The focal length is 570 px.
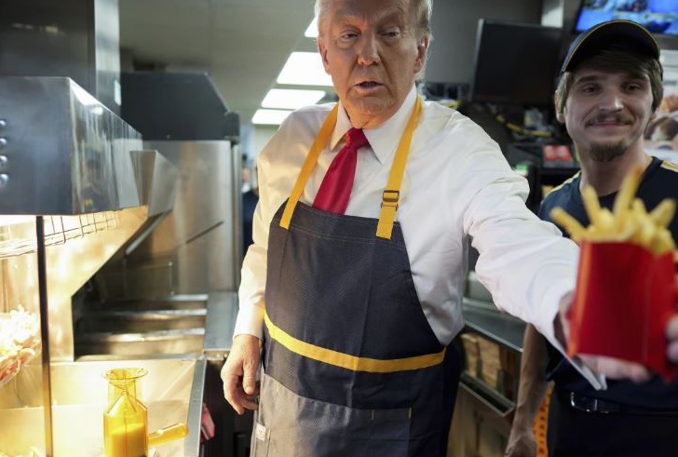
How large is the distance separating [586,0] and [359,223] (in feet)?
8.90

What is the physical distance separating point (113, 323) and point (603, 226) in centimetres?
279

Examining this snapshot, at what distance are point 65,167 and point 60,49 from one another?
134cm

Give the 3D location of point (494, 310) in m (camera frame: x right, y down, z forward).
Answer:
(0.91, 0.48, 3.33)

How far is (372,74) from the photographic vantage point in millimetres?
1254

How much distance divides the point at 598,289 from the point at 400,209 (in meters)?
0.72

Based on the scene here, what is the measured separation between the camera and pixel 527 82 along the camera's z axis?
3.33m

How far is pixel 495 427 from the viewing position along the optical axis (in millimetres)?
2705

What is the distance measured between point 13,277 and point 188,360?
63cm

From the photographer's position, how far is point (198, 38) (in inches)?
237

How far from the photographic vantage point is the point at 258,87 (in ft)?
28.5

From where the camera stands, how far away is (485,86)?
329 cm

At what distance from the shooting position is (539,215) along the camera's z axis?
1818 millimetres

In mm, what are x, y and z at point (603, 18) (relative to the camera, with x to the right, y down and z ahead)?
(1523, -1210, 3274)

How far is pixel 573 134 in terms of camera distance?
61.3 inches

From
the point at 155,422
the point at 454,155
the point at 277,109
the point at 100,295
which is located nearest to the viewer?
the point at 454,155

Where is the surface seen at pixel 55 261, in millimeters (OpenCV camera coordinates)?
(-1006, 116, 2030)

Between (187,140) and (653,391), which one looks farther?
(187,140)

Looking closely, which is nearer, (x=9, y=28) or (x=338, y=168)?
(x=338, y=168)

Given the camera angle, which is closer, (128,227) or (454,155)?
(454,155)

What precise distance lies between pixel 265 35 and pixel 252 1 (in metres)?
1.01

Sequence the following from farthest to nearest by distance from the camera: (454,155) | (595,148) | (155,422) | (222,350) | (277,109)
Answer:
(277,109) > (222,350) > (155,422) > (595,148) > (454,155)

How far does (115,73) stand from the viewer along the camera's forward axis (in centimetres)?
234
